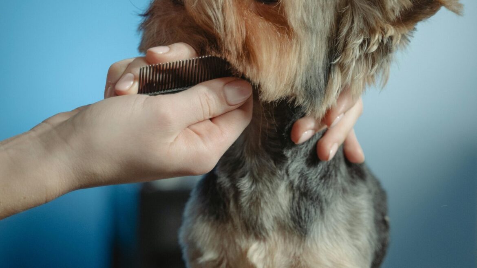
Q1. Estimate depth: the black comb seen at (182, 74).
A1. Estimated at 38.6 cm.

